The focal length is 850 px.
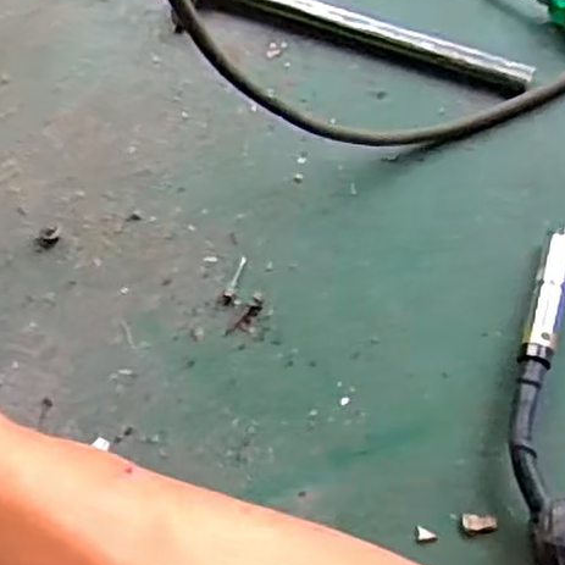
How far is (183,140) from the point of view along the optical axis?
0.717m

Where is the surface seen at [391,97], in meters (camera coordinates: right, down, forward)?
(0.092, -0.157, 0.719)

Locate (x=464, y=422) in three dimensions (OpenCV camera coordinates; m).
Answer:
(0.128, 0.099, 0.595)

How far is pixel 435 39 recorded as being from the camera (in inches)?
29.08

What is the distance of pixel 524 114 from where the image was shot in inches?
27.96

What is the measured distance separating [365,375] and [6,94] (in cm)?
40.4

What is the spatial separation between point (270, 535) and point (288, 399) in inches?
16.27

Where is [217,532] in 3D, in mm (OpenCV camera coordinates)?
(-15, 59, 201)

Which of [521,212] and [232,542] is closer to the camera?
[232,542]

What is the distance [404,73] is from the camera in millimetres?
735

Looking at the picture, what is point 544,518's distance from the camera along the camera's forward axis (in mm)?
537

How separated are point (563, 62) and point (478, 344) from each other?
0.284 m

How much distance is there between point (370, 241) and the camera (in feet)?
2.211

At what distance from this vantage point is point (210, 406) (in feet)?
2.006

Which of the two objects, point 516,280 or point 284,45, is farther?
point 284,45

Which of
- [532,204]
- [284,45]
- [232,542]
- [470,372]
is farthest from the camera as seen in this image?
[284,45]

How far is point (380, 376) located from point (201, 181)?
0.220 meters

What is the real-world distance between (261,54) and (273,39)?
0.066ft

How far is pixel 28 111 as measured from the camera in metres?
0.740

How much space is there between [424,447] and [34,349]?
0.975ft

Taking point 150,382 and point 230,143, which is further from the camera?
point 230,143

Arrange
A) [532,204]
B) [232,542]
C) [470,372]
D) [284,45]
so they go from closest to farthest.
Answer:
[232,542]
[470,372]
[532,204]
[284,45]

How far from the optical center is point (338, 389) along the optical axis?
61.7 cm
